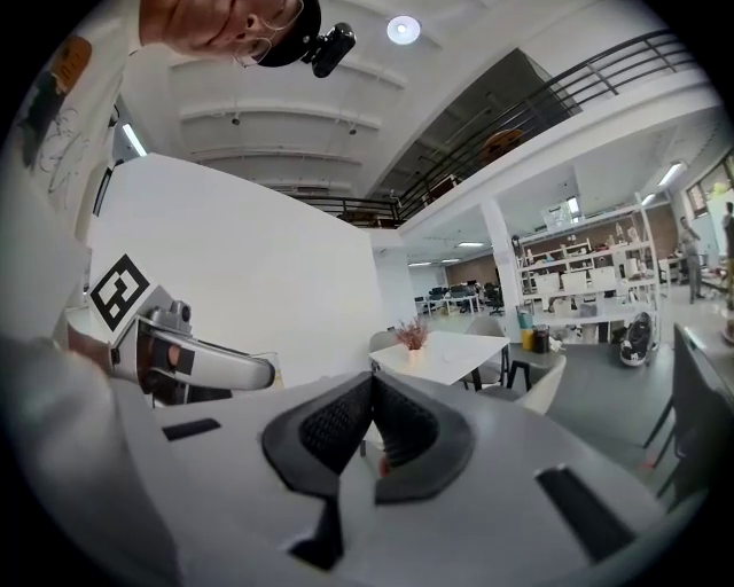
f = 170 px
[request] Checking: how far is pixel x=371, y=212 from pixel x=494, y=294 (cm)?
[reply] 511.1 centimetres
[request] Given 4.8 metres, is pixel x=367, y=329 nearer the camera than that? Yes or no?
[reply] yes
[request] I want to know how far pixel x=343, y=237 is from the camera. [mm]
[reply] 2040 millimetres
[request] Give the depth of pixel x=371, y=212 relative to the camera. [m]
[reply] 4.508 metres
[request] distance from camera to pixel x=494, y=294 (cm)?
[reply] 543.7 centimetres
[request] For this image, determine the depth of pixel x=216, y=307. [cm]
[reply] 103.3 centimetres
